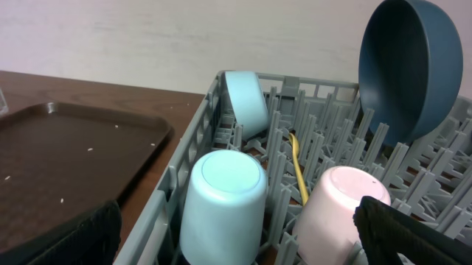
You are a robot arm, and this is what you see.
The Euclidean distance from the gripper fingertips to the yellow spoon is 32.9 cm.
